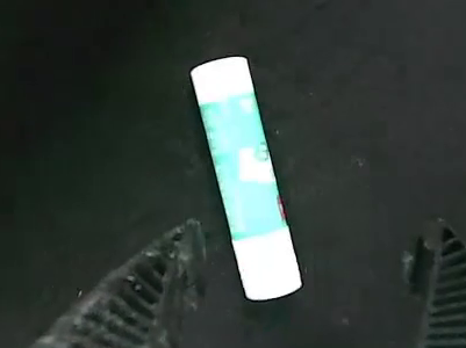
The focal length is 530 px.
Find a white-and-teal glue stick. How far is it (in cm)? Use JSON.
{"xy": [243, 181], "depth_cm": 18.5}
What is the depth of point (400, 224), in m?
0.21
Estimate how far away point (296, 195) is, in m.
0.20
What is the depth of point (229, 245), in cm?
19.7
